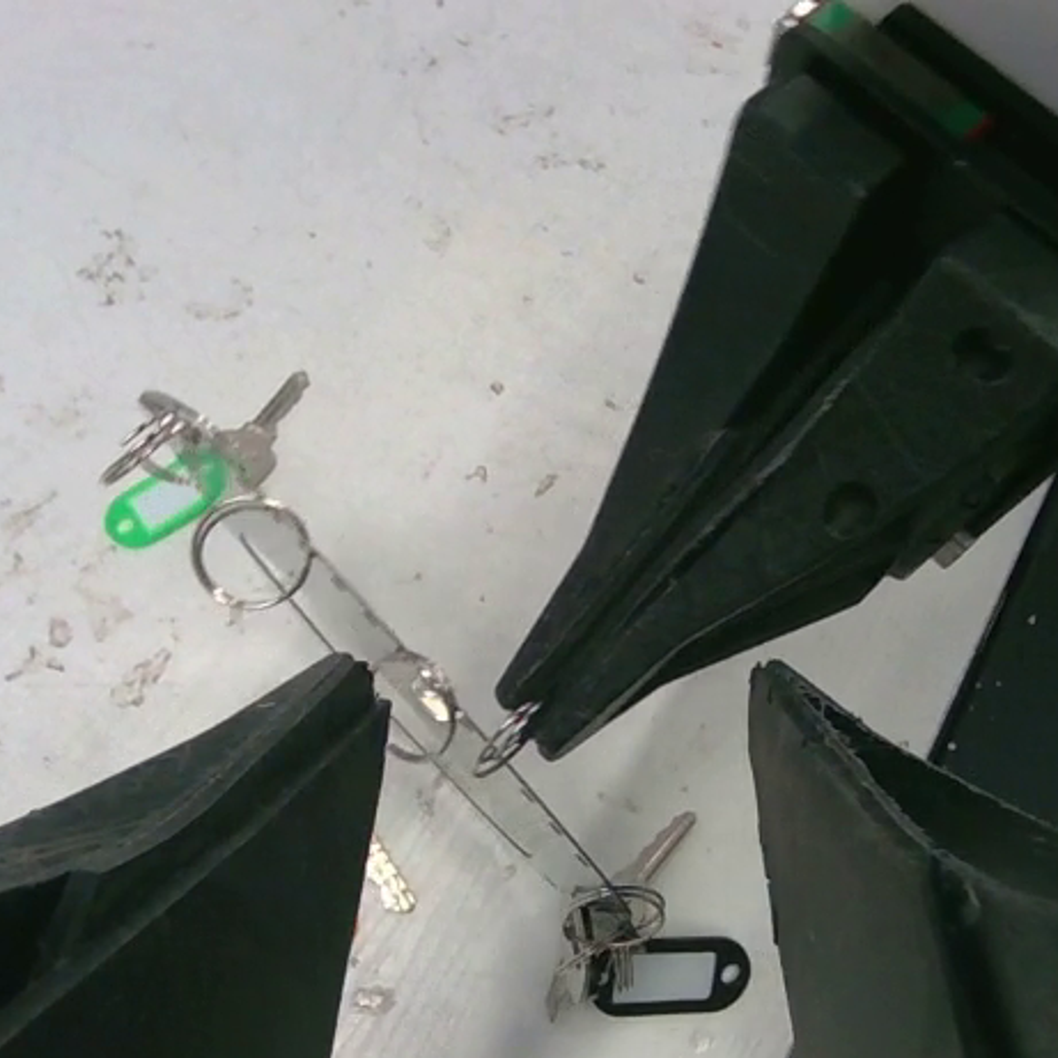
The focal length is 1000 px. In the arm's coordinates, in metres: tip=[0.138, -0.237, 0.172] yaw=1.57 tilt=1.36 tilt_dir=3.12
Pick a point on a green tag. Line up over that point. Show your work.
Green tag: at (161, 503)
Going straight down, the gripper lands at: (543, 753)
Error right in the picture ≈ -0.128 m
Error up in the picture ≈ 0.117 m
Picture right, in the arm's axes = (cos(yaw), sin(yaw)) = (cos(1.57), sin(1.57)) = (0.001, 1.000)
Picture up, in the arm's axes = (-sin(yaw), cos(yaw)) = (-1.000, 0.001)
Move = error right * picture right + error up * picture up = -0.128 * (0.001, 1.000) + 0.117 * (-1.000, 0.001) = (-0.117, -0.128) m
Goal = tip + move = (0.138, -0.237) + (-0.117, -0.128) = (0.021, -0.365) m
Distance to move = sqrt((-0.117)^2 + (-0.128)^2) = 0.173 m
Lined up before moving (within 0.02 m)? 0.173 >= 0.02, so no
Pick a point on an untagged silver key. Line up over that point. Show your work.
Untagged silver key: at (242, 441)
Going straight down, the gripper lands at: (543, 753)
Error right in the picture ≈ -0.106 m
Error up in the picture ≈ 0.144 m
Picture right, in the arm's axes = (cos(yaw), sin(yaw)) = (cos(1.57), sin(1.57)) = (0.001, 1.000)
Picture up, in the arm's axes = (-sin(yaw), cos(yaw)) = (-1.000, 0.001)
Move = error right * picture right + error up * picture up = -0.106 * (0.001, 1.000) + 0.144 * (-1.000, 0.001) = (-0.144, -0.106) m
Goal = tip + move = (0.138, -0.237) + (-0.144, -0.106) = (-0.006, -0.343) m
Distance to move = sqrt((-0.144)^2 + (-0.106)^2) = 0.179 m
Lined up before moving (within 0.02 m)? 0.179 >= 0.02, so no
